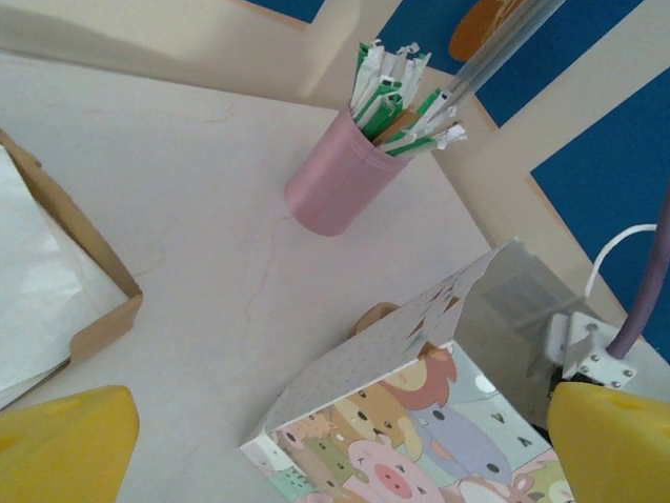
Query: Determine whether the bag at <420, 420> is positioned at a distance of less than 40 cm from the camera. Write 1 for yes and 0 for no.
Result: 1
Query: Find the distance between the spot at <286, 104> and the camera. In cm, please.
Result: 68.0 cm or so.
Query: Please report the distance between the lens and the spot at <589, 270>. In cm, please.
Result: The depth is 72.1 cm.
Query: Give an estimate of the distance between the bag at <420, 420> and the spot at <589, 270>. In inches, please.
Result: That's roughly 25.6 in.
